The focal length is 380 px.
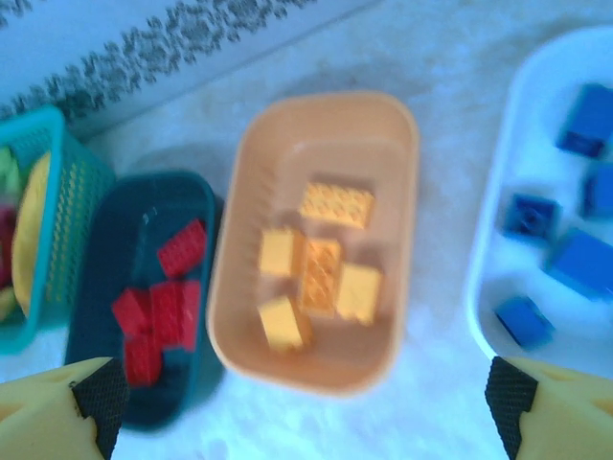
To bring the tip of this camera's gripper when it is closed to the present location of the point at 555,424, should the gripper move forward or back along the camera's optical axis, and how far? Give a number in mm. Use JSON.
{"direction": "back", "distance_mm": 23}

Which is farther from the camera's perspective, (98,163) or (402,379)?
(98,163)

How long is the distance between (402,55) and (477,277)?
24.9 centimetres

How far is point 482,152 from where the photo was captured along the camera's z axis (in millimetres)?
331

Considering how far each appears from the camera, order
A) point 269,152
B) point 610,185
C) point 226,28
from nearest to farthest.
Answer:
1. point 610,185
2. point 269,152
3. point 226,28

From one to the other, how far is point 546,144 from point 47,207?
1.536 feet

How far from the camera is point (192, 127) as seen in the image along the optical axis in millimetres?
470

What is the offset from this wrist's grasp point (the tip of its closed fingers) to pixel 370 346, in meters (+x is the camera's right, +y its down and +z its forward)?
(0.055, 0.062, 0.234)

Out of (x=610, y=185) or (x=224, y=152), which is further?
(x=224, y=152)

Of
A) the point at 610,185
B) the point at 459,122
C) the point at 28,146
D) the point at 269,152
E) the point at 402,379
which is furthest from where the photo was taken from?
the point at 28,146

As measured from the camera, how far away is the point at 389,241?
0.341 metres

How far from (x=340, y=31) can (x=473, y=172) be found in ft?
0.725

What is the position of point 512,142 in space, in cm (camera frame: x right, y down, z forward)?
(17.0, -7.6, 30.8)

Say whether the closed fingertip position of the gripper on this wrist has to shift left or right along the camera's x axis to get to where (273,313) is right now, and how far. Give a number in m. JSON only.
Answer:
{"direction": "left", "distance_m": 0.030}

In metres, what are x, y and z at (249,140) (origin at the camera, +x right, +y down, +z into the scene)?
(-0.054, -0.088, 0.355)

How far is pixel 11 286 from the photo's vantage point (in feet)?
1.568

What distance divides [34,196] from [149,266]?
0.515 feet

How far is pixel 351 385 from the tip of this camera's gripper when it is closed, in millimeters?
194

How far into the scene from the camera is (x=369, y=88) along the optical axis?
15.24 inches

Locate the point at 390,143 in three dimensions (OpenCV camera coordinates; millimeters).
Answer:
(79, -86, 357)

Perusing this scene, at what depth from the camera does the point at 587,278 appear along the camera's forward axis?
254mm

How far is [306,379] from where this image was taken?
0.960 feet

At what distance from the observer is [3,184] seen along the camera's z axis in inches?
18.73

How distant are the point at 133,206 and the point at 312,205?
220 mm

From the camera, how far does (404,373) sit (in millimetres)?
316

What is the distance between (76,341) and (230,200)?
0.222m

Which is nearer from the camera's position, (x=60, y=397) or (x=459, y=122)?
(x=60, y=397)
